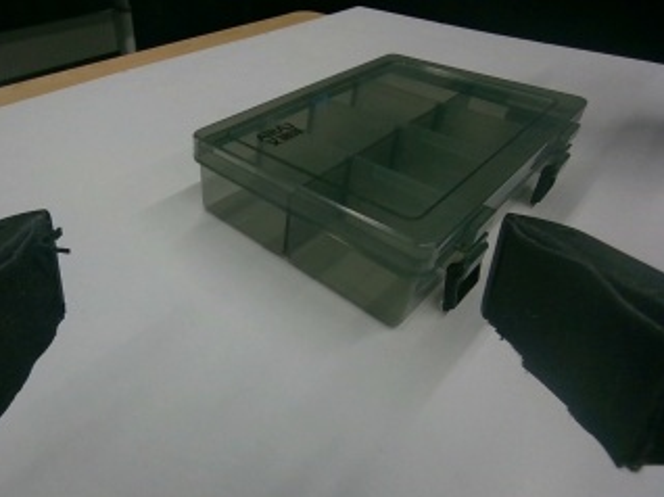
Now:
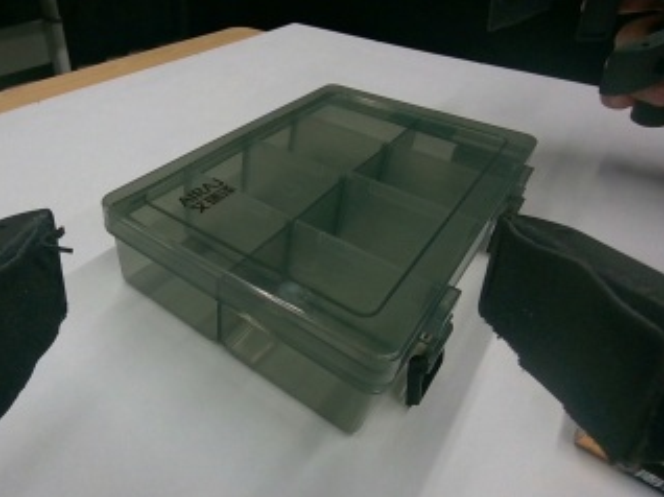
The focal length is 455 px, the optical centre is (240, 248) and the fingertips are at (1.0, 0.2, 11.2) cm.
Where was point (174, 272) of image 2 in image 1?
[252, 191]
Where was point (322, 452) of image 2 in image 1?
[367, 340]
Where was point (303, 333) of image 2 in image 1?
[357, 230]
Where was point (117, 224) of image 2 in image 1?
[206, 154]
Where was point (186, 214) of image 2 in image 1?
[264, 146]
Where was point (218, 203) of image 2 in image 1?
[289, 140]
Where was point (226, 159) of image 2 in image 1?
[298, 111]
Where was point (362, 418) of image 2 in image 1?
[404, 315]
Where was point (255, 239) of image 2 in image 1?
[322, 165]
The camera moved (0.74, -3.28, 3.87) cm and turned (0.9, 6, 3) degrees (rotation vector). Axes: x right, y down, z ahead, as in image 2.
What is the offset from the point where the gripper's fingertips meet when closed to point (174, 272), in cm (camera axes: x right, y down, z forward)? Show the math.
Same point in image 1: (252, 191)
Lens distortion: small
With the camera's turn undone = (252, 191) rotated by (-0.9, -6, -3) degrees = (201, 199)
Disparity in y = 199 − 272 = -73 px
Pixels from centre = 199 − 248 = -49 px
Depth = (focal length × move down − pixels from centre × move ahead) / disparity = (455 × (-3.28) − (-49) × 3.87) / (-73) = (-1492.4 − (-189.63)) / (-73) = -1302.77 / (-73) = 17.8 cm
Right of the camera = (x − centre x) × depth / focal length = (174 − 240) × 17.8 / 455 = -2.6 cm
Down from the camera = (y − centre y) × depth / focal length = (272 − 248) × 17.8 / 455 = 0.9 cm
Offset = (right, down, depth) − fingertips = (-2.6, 0.9, 17.8) − (1.0, 0.2, 11.2) = (-3.6, 0.7, 6.6) cm
Is that point where the fingertips would close? no
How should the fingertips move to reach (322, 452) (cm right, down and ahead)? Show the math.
Same point in image 1: (367, 340)
Lens distortion: small
With the camera's turn undone = (367, 340) rotated by (-0.9, -6, -3) degrees = (322, 340)
Disparity in y = 340 − 452 = -112 px
Pixels from centre = 340 − 248 = 92 px
Depth = (focal length × move down − pixels from centre × move ahead) / disparity = (455 × (-3.28) − 92 × 3.87) / (-112) = (-1492.4 − 356.04) / (-112) = -1848.44 / (-112) = 16.5 cm
Right of the camera = (x − centre x) × depth / focal length = (322 − 240) × 16.5 / 455 = 3.0 cm
Down from the camera = (y − centre y) × depth / focal length = (452 − 248) × 16.5 / 455 = 7.4 cm
Offset = (right, down, depth) − fingertips = (3.0, 7.4, 16.5) − (1.0, 0.2, 11.2) = (2.0, 7.2, 5.3) cm
Is that point where the fingertips would close? no
